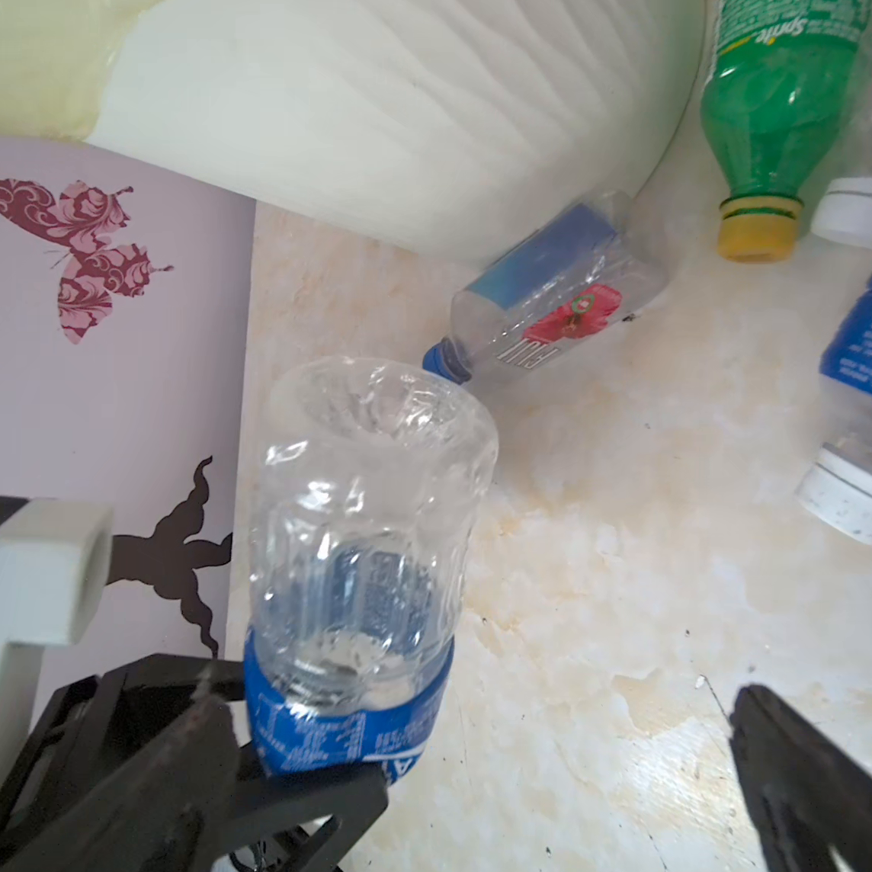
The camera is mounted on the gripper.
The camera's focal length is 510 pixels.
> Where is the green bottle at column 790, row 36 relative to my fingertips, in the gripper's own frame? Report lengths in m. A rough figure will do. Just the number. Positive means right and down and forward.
(+0.12, -0.12, +0.17)
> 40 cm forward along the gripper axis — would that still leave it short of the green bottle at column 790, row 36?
No.
